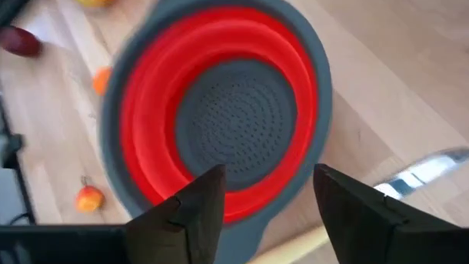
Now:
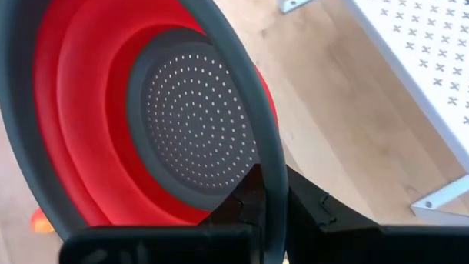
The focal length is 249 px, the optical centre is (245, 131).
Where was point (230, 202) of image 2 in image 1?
on the gripper
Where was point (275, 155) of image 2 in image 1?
moved
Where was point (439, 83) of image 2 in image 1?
out of view
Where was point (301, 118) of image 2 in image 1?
[337, 36]
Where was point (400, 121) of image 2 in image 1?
out of view
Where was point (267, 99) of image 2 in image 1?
moved
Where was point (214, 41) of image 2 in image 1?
moved
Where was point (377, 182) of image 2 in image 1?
[467, 93]
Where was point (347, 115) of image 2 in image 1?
[402, 15]
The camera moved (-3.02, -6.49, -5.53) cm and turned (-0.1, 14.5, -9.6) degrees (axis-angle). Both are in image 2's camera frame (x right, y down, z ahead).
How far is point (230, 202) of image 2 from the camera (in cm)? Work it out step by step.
In image 1: it moves with the camera, so can't triangulate
Estimated depth ~ 7.0 cm
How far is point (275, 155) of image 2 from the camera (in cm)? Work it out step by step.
In image 1: it moved, so can't triangulate
Estimated depth ~ 8.1 cm
